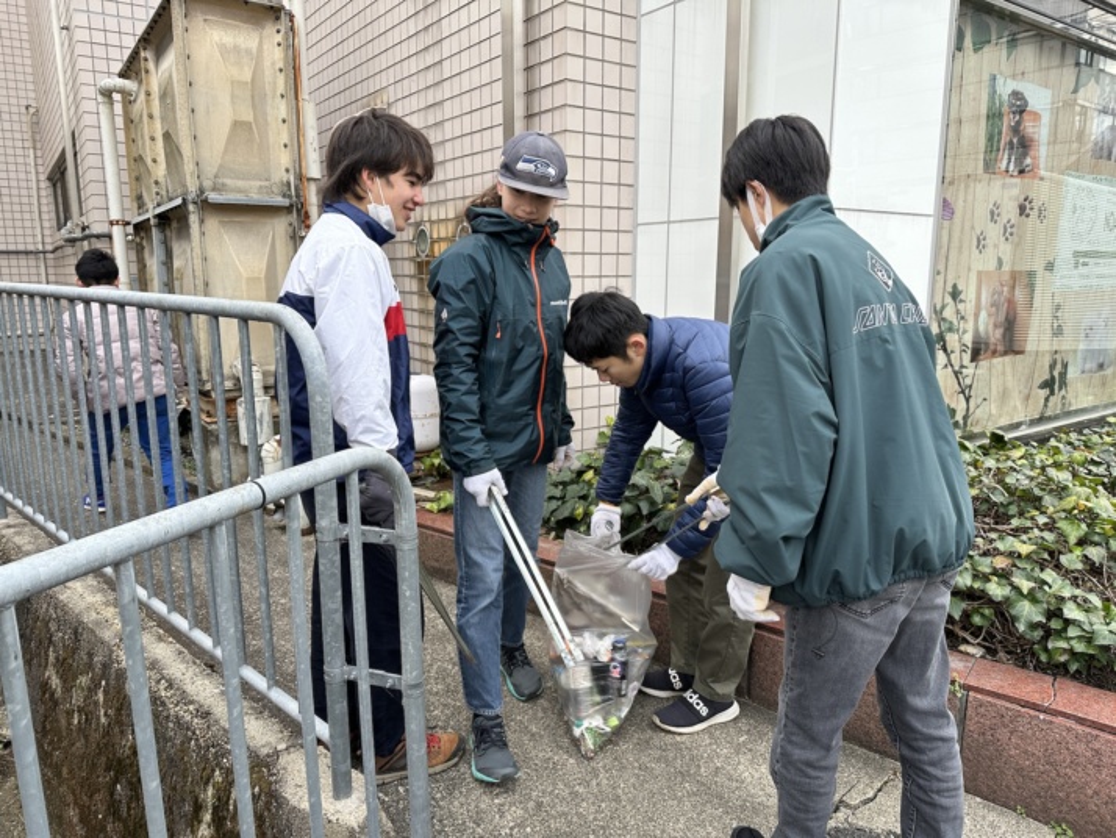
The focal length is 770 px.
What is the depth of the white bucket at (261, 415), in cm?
346.8
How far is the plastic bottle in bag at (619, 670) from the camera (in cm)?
279.5
